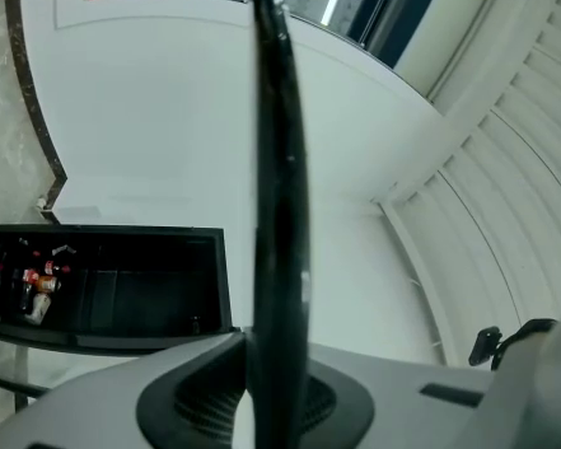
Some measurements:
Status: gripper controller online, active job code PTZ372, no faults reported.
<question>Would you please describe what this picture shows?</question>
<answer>A wide-angle view from a robot's wrist or hand-held gripper shows a dark vertical bar in front of the camera, an open bin holding a few small items on the left, and pale walls with a ribbed panel on the right.</answer>
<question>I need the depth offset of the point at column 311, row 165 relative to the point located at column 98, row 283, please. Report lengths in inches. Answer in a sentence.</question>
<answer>The range offset of the point at column 311, row 165 beyond the point located at column 98, row 283 is 29.6 inches.</answer>
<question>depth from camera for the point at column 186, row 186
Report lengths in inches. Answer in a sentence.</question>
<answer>The photo places the point at column 186, row 186 at a depth of 44.6 inches.</answer>
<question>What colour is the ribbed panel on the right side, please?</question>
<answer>White or pale grey</answer>
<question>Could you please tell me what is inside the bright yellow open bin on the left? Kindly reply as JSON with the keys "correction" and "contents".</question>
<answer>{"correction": "The open bin on the left is black, not yellow.", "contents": "a few small items, some of them red"}</answer>
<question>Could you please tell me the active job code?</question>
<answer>PTZ372</answer>
